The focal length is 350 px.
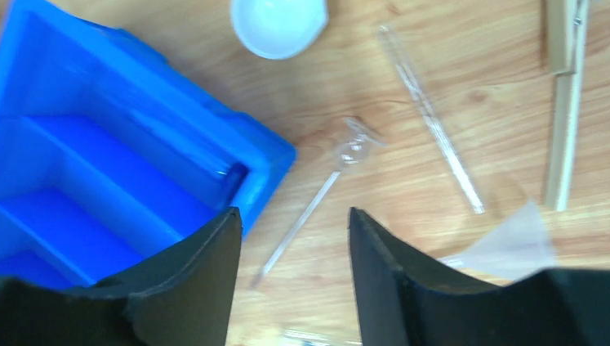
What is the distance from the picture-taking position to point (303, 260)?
29.1 cm

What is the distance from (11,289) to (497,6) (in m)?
0.28

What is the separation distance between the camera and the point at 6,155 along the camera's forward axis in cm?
26.1

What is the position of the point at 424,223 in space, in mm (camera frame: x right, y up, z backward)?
(89, -38, -263)

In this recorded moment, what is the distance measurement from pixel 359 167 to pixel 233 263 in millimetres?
163

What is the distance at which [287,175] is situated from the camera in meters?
0.28

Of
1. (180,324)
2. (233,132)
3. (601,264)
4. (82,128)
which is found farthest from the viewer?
(82,128)

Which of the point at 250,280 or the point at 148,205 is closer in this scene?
the point at 148,205

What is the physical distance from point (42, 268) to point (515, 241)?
42.7 cm

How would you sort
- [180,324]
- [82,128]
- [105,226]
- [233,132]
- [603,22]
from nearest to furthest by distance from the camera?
[180,324] → [233,132] → [603,22] → [82,128] → [105,226]

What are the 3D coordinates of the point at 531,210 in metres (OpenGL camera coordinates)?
(0.157, -0.026, -0.245)

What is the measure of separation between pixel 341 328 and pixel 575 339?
0.937 feet

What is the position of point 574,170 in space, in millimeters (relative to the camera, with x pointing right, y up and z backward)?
(178, 2, -235)

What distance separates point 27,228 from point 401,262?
0.31m

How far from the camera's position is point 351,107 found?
0.857 ft

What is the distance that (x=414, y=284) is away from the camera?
6.9 centimetres

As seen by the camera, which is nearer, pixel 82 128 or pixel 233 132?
pixel 233 132

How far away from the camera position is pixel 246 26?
0.25 meters

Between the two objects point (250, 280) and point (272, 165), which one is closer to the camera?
point (272, 165)

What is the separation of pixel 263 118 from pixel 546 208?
0.699 ft

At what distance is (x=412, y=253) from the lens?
9.5cm

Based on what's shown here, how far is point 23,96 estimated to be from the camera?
0.24 m

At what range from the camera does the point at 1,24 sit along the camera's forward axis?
321mm
